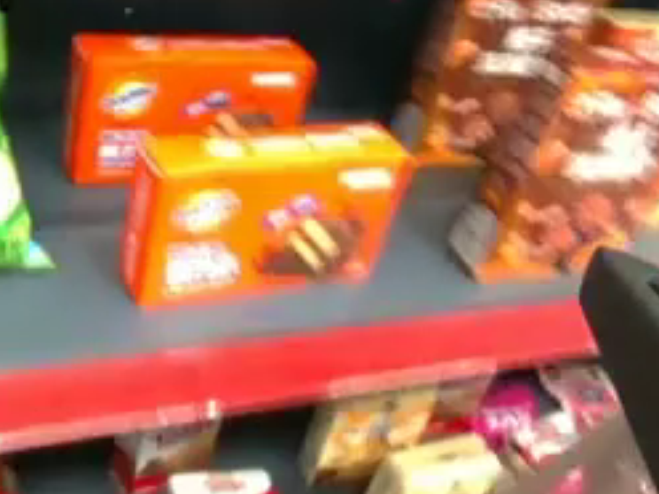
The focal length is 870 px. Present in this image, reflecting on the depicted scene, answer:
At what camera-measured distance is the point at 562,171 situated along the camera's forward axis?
0.62 m

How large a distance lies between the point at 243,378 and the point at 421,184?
269 millimetres

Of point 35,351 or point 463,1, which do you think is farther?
point 463,1

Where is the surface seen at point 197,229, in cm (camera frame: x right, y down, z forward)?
(-8.3, -1.1, 53.0)

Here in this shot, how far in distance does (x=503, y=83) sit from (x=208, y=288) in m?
0.33

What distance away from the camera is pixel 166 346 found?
1.718ft

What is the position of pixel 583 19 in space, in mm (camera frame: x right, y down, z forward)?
(194, -180, 749)

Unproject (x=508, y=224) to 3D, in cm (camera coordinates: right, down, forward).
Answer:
(11.8, -1.5, 63.6)

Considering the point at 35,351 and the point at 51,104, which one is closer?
the point at 35,351

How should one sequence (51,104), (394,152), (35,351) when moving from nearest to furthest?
1. (35,351)
2. (394,152)
3. (51,104)

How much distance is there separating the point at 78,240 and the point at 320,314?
0.17m

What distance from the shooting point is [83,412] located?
0.50m

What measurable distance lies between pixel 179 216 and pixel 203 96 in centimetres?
14.9

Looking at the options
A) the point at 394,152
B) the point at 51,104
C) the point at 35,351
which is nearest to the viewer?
the point at 35,351

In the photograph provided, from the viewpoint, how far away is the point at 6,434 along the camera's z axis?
47.4 centimetres

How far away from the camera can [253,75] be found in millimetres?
647

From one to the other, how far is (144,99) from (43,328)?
0.19 meters

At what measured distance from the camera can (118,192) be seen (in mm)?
633

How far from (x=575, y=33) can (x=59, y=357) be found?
0.49 meters

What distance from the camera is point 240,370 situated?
55.1cm

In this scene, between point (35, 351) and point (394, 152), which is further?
point (394, 152)

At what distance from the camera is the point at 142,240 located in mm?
524

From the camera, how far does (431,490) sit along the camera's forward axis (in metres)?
0.87
